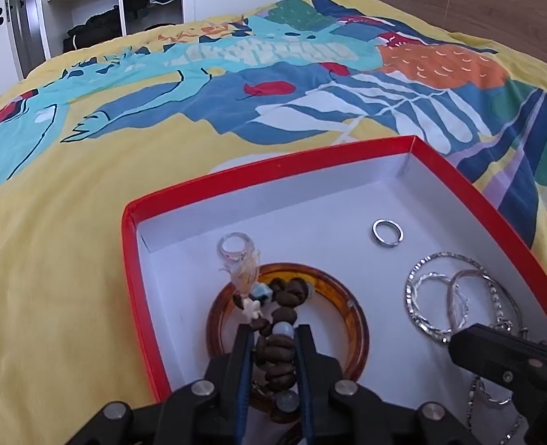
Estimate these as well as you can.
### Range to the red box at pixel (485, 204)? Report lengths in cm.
approx. 15.2 cm

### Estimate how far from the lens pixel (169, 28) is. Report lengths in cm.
approx. 80.6 cm

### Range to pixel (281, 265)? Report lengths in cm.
approx. 14.7 cm

